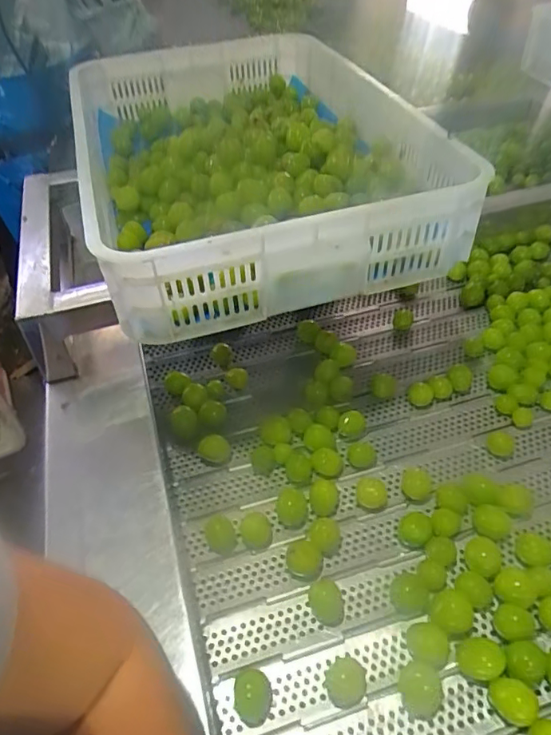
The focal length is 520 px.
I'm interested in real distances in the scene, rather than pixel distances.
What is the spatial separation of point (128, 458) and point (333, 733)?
0.31 metres

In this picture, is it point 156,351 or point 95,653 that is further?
point 156,351

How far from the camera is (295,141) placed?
713mm

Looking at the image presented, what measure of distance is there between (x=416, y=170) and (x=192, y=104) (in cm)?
44.2

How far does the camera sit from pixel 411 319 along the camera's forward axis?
77.2 centimetres

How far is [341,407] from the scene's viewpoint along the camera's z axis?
647mm

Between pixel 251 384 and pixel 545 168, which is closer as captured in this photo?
pixel 251 384

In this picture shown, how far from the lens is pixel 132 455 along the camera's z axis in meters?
0.54

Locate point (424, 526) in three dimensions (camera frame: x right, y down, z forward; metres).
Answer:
(0.149, 0.159, 0.520)

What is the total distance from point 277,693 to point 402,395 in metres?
0.36

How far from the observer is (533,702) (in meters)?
0.41

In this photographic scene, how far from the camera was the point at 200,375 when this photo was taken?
718 millimetres

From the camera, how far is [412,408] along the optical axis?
2.124ft

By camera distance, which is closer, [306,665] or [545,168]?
[306,665]

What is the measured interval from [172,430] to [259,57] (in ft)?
2.09

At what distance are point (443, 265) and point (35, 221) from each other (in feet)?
1.71

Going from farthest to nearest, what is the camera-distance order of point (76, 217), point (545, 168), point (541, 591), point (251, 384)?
point (545, 168), point (76, 217), point (251, 384), point (541, 591)

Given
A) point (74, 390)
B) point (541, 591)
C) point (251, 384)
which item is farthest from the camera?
point (251, 384)

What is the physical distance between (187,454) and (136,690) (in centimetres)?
33.2

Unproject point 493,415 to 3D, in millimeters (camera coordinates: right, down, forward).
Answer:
(264, 58, 629)

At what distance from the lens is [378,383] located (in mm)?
658

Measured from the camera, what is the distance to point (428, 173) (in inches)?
24.53

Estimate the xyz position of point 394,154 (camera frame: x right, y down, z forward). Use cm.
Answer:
(15.5, -27.6, 67.5)
